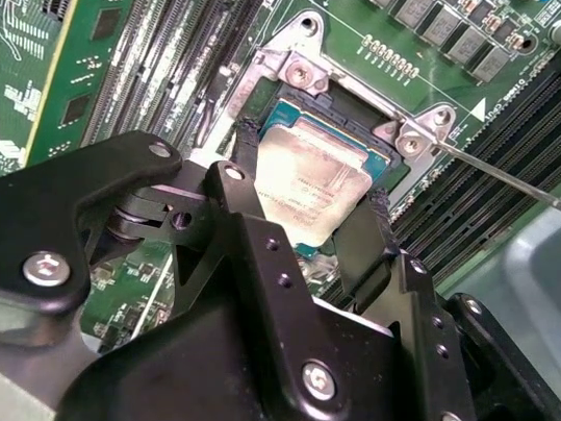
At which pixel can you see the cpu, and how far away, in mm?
(311, 175), 145 mm

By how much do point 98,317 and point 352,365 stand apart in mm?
173

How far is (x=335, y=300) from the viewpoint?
19.7 cm

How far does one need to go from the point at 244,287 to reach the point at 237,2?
0.090 metres

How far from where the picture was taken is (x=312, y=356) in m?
0.065

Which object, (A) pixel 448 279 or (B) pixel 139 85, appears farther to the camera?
(A) pixel 448 279

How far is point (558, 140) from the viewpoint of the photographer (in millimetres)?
145

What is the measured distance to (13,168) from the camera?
16.0cm

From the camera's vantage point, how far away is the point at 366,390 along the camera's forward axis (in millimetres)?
74

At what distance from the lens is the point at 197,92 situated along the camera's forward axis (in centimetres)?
14.0

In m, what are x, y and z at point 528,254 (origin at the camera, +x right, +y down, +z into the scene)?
(0.101, 0.018, 0.168)

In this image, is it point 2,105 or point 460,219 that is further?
point 460,219

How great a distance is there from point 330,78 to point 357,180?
36mm

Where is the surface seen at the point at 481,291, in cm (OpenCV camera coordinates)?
(8.6, 3.4, 17.7)

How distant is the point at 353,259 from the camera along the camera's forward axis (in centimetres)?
14.0

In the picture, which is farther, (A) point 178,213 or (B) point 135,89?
(B) point 135,89

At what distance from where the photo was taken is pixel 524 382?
0.091 m

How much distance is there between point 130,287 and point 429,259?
13.8 centimetres

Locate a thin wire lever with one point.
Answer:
[523, 186]
